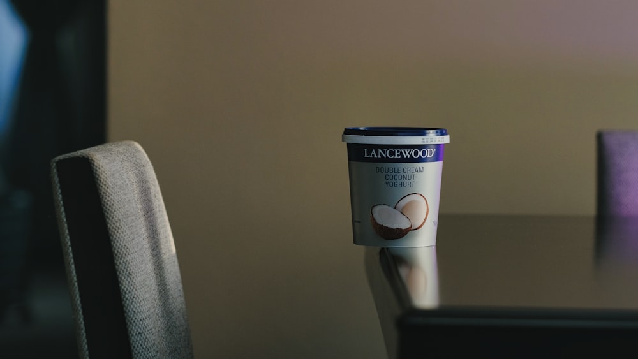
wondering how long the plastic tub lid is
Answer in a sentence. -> Measured along its longest side, the plastic tub lid is about 118 mm.
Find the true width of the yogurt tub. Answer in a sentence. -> The width across the yogurt tub works out to 132 mm.
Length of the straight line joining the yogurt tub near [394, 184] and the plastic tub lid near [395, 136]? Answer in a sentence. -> Going straight from the yogurt tub near [394, 184] to the plastic tub lid near [395, 136] covers 54 mm.
